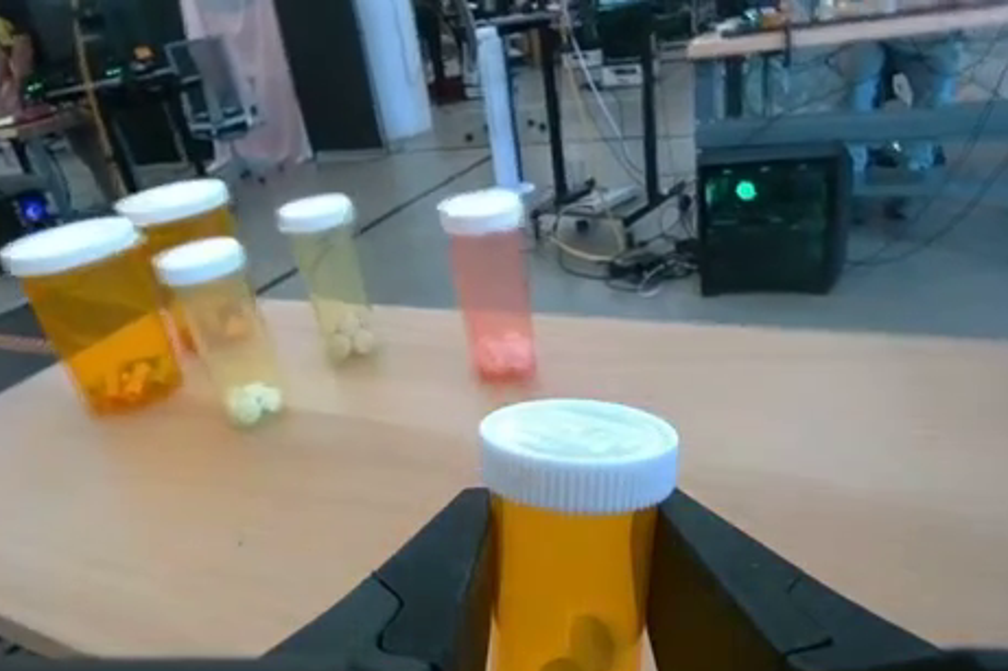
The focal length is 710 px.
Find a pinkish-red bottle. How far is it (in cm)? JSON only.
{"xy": [479, 215], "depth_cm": 22.6}
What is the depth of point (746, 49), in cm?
236.7
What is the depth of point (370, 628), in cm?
6.5
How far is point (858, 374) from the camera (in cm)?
22.4
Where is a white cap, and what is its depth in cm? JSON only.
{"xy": [578, 451], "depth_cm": 9.2}
